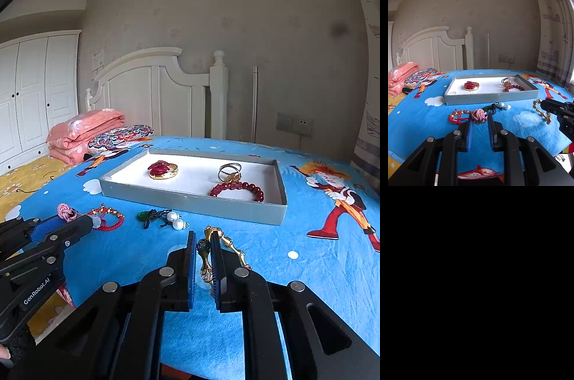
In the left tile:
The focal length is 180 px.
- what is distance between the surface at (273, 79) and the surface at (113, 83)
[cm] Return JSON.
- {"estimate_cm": 123.8}
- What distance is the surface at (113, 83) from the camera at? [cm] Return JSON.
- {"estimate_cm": 123.4}
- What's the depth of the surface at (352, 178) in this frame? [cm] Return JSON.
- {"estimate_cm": 33.8}
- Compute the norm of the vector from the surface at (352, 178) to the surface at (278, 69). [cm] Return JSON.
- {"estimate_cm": 62.3}
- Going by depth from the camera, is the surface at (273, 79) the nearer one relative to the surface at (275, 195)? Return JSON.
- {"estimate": false}
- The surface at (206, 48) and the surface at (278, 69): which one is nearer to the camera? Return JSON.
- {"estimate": "surface at (278, 69)"}
